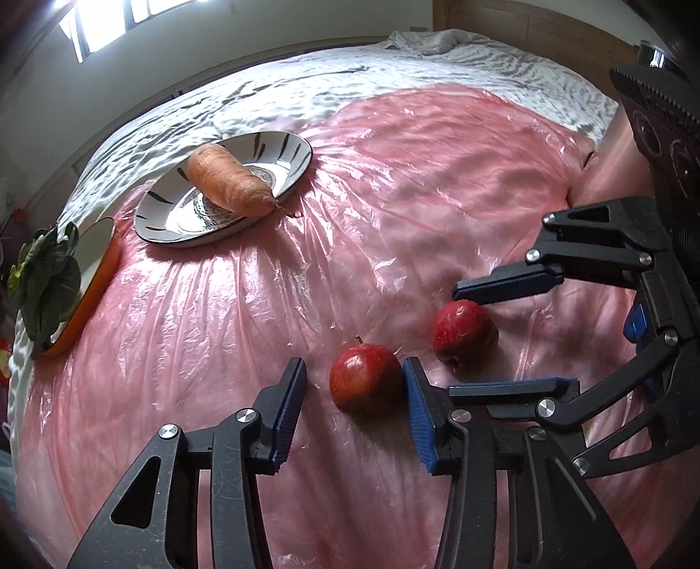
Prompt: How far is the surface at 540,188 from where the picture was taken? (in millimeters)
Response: Roughly 198 mm from the viewpoint.

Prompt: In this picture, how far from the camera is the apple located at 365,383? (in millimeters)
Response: It's 101 mm away.

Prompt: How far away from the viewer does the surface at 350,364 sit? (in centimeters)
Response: 10.7 cm from the camera.

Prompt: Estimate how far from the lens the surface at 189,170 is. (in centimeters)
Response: It's 21.3 cm away.

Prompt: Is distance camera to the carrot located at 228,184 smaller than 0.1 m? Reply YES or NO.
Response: NO.

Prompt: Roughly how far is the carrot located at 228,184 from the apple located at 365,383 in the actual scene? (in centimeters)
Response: Approximately 15.8 cm.

